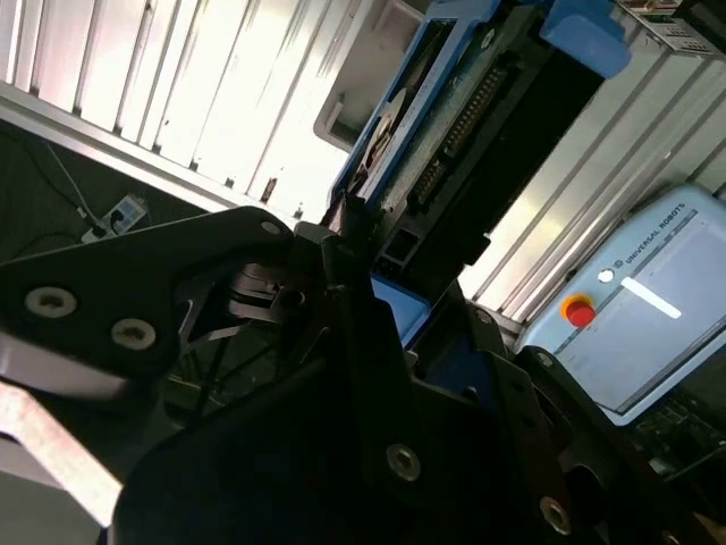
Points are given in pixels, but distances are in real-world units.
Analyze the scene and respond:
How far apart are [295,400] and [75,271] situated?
4.1 centimetres

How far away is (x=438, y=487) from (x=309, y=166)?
1.439 ft

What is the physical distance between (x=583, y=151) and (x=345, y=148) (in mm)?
250

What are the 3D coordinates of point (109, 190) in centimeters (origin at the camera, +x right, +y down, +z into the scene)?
(-74.9, -23.9, 133.1)

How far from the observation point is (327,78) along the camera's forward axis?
0.432 metres

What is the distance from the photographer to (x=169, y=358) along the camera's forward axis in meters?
0.068

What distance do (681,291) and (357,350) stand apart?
578mm

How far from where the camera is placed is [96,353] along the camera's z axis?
6.2 centimetres

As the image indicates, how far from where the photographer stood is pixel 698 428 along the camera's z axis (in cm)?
177.7

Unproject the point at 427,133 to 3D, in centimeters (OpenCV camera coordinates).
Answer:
(1.9, -4.0, 13.1)

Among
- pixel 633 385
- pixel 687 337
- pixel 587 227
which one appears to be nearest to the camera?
pixel 587 227

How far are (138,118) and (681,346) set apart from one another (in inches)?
26.88

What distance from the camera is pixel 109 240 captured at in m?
0.083

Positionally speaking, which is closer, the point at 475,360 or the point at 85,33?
the point at 475,360

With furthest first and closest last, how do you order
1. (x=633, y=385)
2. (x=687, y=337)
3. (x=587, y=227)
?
1. (x=633, y=385)
2. (x=687, y=337)
3. (x=587, y=227)

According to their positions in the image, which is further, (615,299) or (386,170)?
(615,299)

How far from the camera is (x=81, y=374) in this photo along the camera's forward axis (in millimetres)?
61

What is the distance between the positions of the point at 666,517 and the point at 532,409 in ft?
0.097

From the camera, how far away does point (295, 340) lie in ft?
0.354

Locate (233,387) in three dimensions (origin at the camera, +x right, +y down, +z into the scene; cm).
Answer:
(-47.5, 43.6, 167.0)

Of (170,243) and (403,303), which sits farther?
(403,303)

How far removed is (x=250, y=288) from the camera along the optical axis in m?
0.107

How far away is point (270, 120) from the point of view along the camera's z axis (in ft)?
1.480
